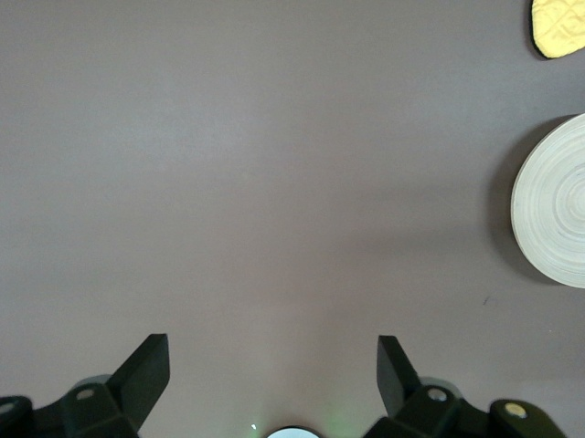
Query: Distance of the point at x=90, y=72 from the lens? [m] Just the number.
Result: 0.59
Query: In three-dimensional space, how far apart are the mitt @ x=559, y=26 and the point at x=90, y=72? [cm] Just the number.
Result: 76
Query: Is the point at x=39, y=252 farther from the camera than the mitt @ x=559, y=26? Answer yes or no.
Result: yes
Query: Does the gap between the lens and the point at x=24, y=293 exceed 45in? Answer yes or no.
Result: no
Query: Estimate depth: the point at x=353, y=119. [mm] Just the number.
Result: 595
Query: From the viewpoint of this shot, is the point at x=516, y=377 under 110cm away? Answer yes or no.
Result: yes
